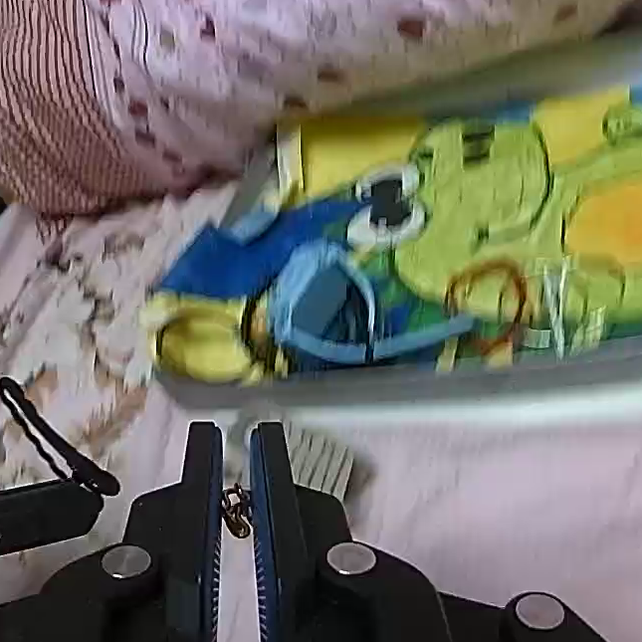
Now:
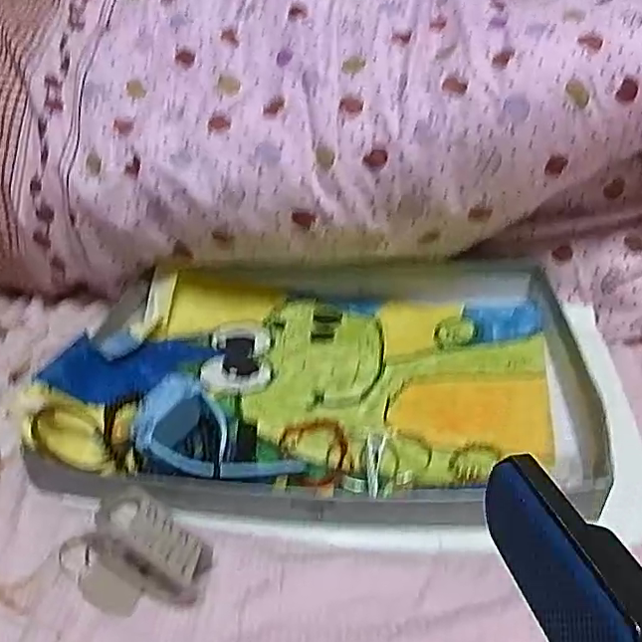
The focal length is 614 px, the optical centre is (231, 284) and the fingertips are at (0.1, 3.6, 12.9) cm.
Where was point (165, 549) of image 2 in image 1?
[306, 470]
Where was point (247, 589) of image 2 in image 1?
[417, 502]
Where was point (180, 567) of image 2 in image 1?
[327, 489]
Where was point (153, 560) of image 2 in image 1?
[298, 485]
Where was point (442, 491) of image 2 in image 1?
[638, 337]
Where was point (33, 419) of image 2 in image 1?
[157, 337]
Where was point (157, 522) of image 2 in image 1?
[294, 439]
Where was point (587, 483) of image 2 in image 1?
out of view
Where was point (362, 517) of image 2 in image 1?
[548, 383]
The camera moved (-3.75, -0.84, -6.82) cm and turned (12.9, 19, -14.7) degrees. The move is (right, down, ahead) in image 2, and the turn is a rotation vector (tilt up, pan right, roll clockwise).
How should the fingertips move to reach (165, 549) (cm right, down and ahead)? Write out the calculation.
Same point in image 1: (306, 470)
Lens distortion: significant, but it mostly cancels in the depth
With the camera's turn undone = (306, 470) rotated by (-12.9, -19, 14.7) degrees = (22, 630)
Shift in x = 22 - 165 = -143 px
Pixels from centre = 22 - 231 = -209 px
Depth = (focal length * move right - pixels from centre * move ahead) / shift = (614 * (-3.75) - (-209) * (-6.82)) / (-143) = (-2302.5 - 1425.38) / (-143) = -3727.88 / (-143) = 26.1 cm
Right of the camera: about -3.0 cm
Down from the camera: about 12.1 cm
Offset = (right, down, depth) - fingertips = (-3.0, 12.1, 26.1) - (0.1, 3.6, 12.9) = (-3.1, 8.5, 13.2) cm
Between the fingers? no
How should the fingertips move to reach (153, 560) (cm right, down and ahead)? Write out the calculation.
Same point in image 1: (298, 485)
Lens distortion: significant, but it mostly cancels in the depth
With the camera's turn undone = (298, 485) rotated by (-12.9, -19, 14.7) degrees = (7, 648)
Shift in x = 7 - 153 = -146 px
Pixels from centre = 7 - 231 = -224 px
Depth = (focal length * move right - pixels from centre * move ahead) / shift = (614 * (-3.75) - (-224) * (-6.82)) / (-146) = (-2302.5 - 1527.68) / (-146) = -3830.18 / (-146) = 26.2 cm
Right of the camera: about -3.6 cm
Down from the camera: about 12.8 cm
Offset = (right, down, depth) - fingertips = (-3.6, 12.8, 26.2) - (0.1, 3.6, 12.9) = (-3.7, 9.2, 13.3) cm
Between the fingers? no
